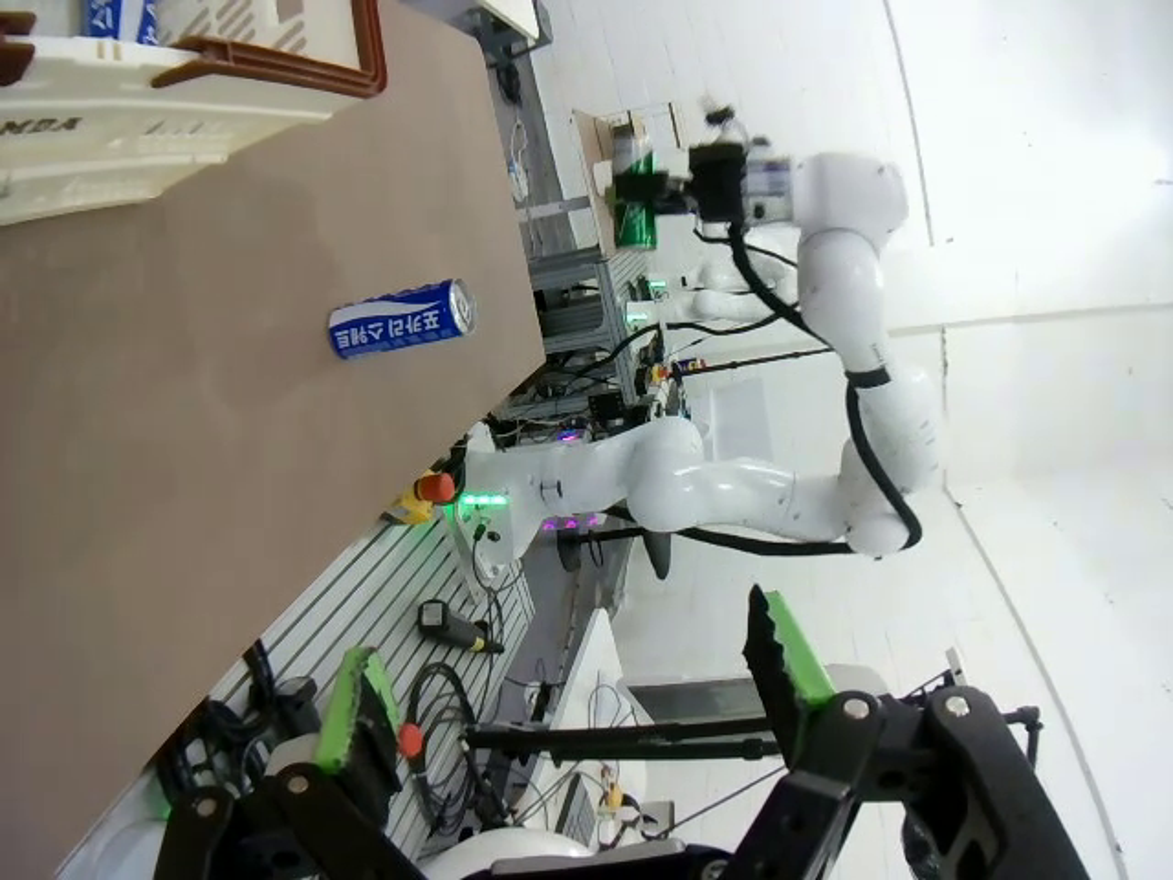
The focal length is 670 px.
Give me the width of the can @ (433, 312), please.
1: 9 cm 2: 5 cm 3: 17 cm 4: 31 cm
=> 2
